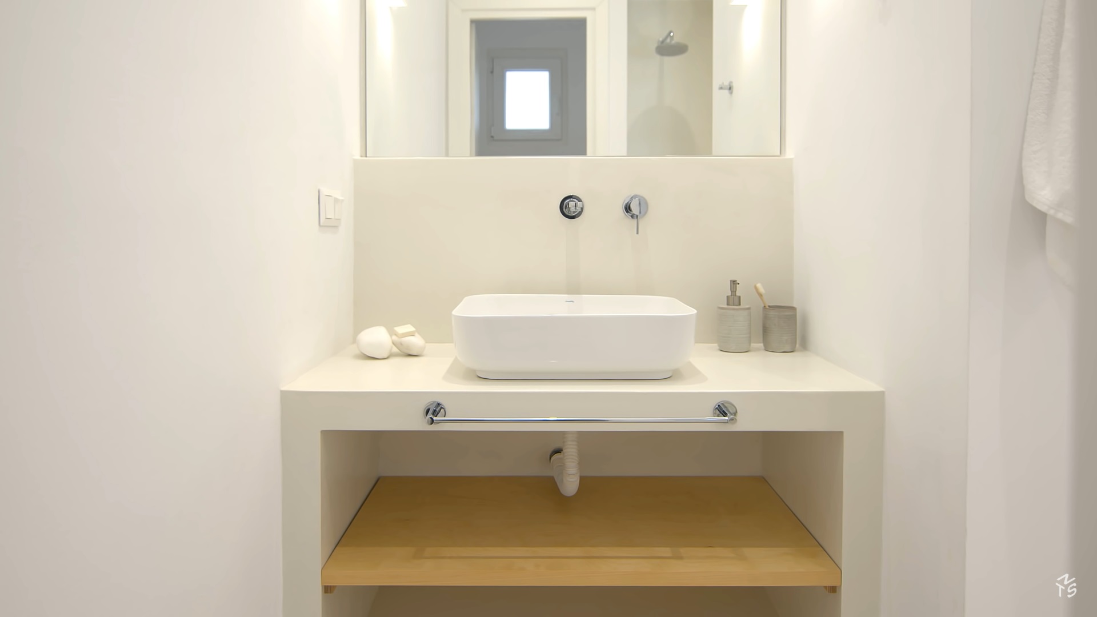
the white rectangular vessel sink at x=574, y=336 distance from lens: 142.0 cm
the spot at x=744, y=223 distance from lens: 189.6 cm
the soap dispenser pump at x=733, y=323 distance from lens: 177.9 cm
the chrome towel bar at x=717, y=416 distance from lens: 140.7 cm
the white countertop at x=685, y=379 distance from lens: 151.1 cm
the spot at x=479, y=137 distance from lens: 197.4 cm
